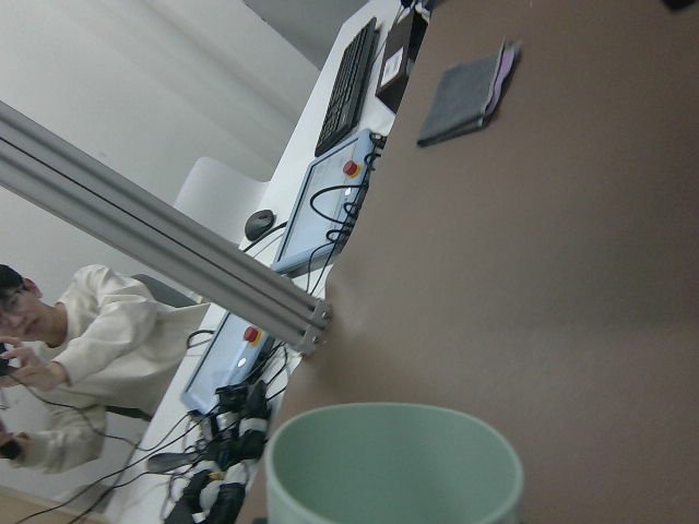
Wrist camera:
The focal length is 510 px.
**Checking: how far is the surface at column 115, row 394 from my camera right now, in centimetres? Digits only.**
150.2

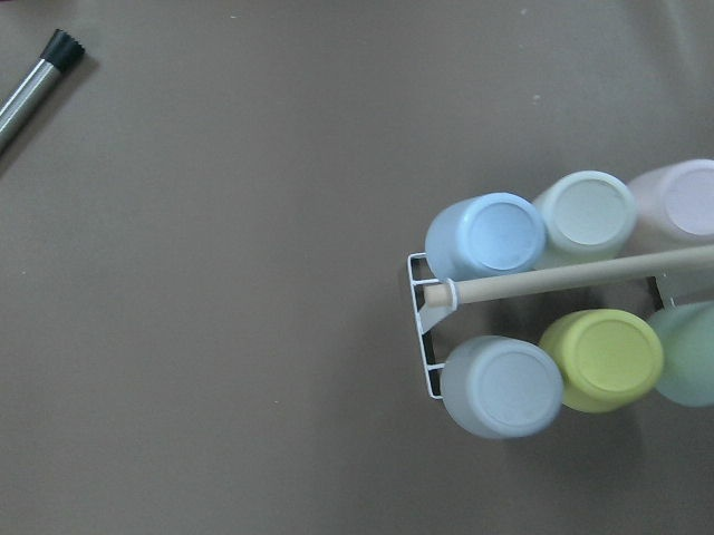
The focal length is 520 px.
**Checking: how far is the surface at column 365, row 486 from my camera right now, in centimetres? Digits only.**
44.2

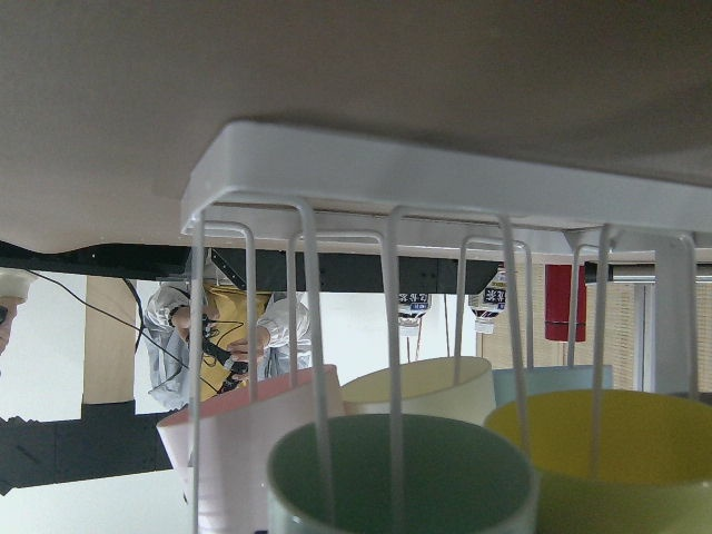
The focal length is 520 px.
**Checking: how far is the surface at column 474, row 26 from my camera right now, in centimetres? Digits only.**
6.5

